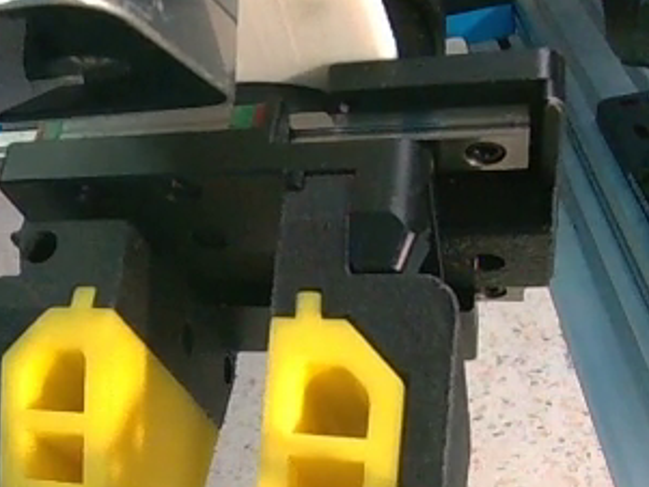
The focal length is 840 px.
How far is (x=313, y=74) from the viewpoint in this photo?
0.139m

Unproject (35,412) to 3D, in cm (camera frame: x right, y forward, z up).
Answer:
(-4.4, 12.4, -2.6)

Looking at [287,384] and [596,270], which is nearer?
[287,384]

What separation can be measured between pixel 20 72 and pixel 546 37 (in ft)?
1.917

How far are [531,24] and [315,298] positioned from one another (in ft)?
1.920

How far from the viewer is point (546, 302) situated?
41.2 centimetres

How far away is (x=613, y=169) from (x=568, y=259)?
0.236 ft

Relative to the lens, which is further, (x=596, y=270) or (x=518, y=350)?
(x=596, y=270)

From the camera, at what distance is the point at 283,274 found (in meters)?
0.120

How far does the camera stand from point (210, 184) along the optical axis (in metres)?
0.129

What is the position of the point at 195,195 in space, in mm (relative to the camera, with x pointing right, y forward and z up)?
(-20, 132, 8)

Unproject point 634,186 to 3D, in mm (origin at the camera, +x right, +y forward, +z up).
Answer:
(157, 463, 28)

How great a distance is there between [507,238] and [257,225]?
4.0cm

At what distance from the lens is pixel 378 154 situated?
125 mm

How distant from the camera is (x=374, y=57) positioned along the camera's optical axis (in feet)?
0.447

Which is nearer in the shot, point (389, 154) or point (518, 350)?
point (389, 154)

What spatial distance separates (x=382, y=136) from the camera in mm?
131

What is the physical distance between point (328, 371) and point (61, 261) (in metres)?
0.048

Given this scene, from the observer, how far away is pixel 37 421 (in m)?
0.123

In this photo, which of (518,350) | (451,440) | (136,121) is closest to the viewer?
(451,440)

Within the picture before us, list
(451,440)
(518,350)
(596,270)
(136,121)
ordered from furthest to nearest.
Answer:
1. (596,270)
2. (518,350)
3. (136,121)
4. (451,440)

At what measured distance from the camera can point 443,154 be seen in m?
0.133
